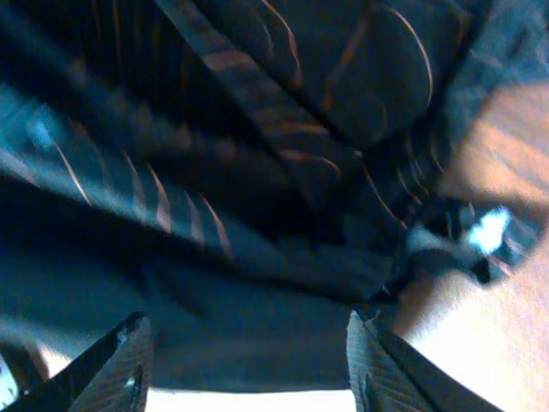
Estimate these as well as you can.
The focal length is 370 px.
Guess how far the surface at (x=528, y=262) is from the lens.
The surface at (x=528, y=262) sits about 201 millimetres away.
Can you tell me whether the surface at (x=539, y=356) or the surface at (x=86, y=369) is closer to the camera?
the surface at (x=86, y=369)
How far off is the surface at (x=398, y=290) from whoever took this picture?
Roughly 231 millimetres.
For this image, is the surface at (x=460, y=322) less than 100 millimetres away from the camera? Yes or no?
no
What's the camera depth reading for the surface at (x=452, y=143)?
It's 221 millimetres away.
